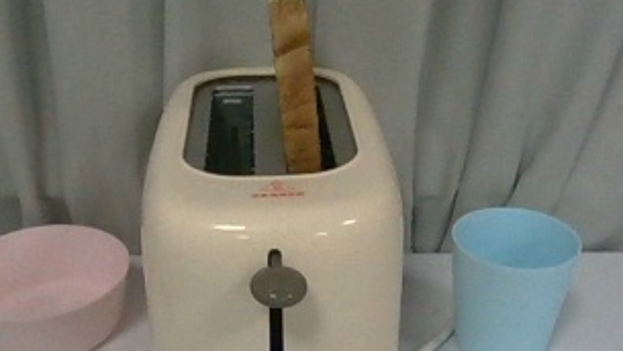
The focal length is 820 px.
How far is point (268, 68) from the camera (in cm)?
52.3
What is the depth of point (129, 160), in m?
0.566
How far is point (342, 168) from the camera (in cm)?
39.2
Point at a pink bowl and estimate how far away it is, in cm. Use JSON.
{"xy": [37, 290], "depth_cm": 58.2}
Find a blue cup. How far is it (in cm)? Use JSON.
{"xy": [501, 276], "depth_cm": 46.5}
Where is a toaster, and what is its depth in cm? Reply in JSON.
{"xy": [274, 266], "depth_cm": 35.0}
